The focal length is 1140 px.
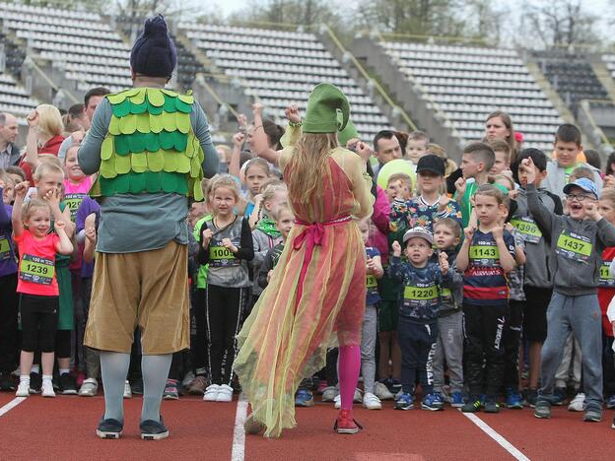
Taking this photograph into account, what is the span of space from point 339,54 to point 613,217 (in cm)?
2274

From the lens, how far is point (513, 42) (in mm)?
40732

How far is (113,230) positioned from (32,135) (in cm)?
373

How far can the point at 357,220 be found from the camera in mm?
7762

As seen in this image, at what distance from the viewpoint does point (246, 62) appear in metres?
29.8

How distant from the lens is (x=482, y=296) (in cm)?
886

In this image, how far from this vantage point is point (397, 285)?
963 cm

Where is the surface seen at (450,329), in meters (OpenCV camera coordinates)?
(1.15, 0.79, 9.10)

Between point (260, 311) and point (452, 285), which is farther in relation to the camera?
point (452, 285)

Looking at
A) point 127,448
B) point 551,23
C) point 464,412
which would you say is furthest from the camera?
point 551,23

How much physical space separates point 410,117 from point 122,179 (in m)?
22.9

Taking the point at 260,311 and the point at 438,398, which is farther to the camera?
the point at 438,398

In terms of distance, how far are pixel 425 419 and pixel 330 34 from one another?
24643 millimetres

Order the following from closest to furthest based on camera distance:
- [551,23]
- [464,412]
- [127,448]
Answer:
[127,448]
[464,412]
[551,23]

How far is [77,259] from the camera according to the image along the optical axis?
9309 millimetres

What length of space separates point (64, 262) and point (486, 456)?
4097mm

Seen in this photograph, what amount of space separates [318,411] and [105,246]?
253cm

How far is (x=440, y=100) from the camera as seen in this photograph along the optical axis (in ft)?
96.0

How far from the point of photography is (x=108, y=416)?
267 inches

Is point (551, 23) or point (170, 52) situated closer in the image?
point (170, 52)

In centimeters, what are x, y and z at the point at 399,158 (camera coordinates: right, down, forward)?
(93, -73, 1147)

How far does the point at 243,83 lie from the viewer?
91.4 feet

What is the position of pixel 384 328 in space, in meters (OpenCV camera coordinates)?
(0.66, 0.84, 9.70)
